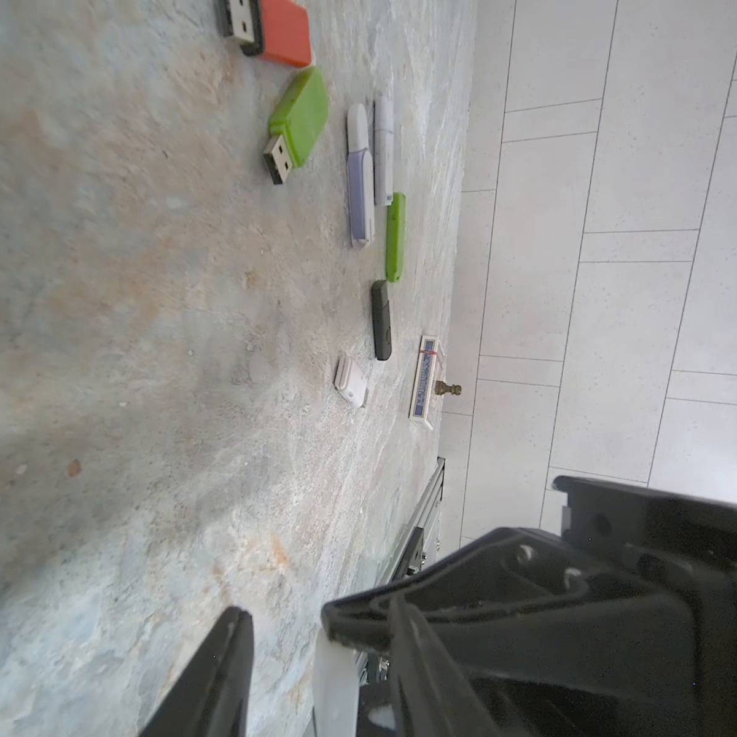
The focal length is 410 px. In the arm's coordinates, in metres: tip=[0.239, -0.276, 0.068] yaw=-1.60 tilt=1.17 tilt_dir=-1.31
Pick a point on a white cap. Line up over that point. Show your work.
White cap: pixel (350, 381)
Going straight down, the gripper lands at: (144, 558)
Gap right in the image: about 0.144 m
Gap up in the image: about 0.023 m
Image right, in the arm's axes = (cos(yaw), sin(yaw)) = (cos(-1.60), sin(-1.60)) = (-0.029, -1.000)
Image up, in the arm's axes = (-sin(yaw), cos(yaw)) = (1.000, -0.029)
Move = gap right * image right + gap up * image up = 0.144 * (-0.029, -1.000) + 0.023 * (1.000, -0.029) = (0.019, -0.145) m
Goal = tip + move = (0.239, -0.276) + (0.019, -0.145) = (0.258, -0.421) m
Distance to move = sqrt(0.019^2 + (-0.145)^2) = 0.146 m
Lined up before moving (within 0.02 m)? 0.146 >= 0.02, so no
